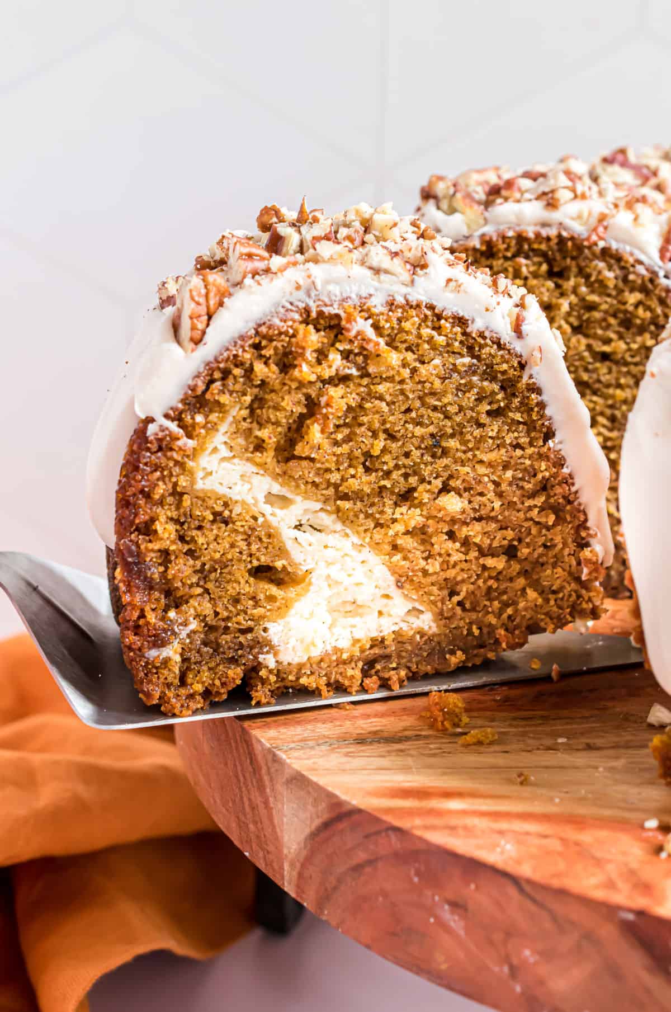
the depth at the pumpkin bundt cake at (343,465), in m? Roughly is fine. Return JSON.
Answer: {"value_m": 0.29}
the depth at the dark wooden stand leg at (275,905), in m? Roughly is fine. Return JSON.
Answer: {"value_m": 0.34}
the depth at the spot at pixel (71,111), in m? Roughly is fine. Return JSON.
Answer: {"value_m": 0.45}
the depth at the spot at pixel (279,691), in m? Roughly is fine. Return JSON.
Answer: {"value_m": 0.30}
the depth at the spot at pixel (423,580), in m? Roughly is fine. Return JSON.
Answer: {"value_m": 0.30}
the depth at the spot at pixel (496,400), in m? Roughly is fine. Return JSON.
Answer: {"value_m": 0.29}
